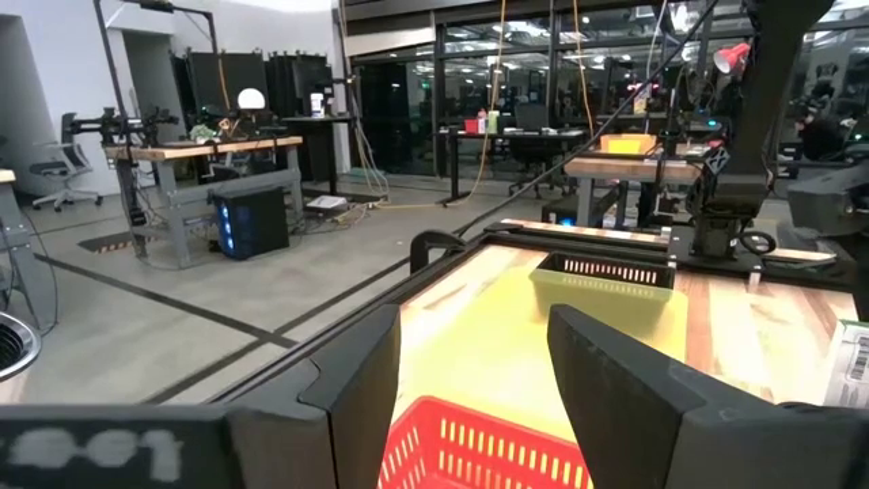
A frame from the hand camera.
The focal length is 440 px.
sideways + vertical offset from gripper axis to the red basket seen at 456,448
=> 0.2 centimeters right and 16.6 centimeters down
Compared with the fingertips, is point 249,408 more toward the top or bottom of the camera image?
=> bottom
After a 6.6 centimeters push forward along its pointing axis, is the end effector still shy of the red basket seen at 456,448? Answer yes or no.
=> yes
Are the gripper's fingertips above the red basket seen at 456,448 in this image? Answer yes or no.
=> yes
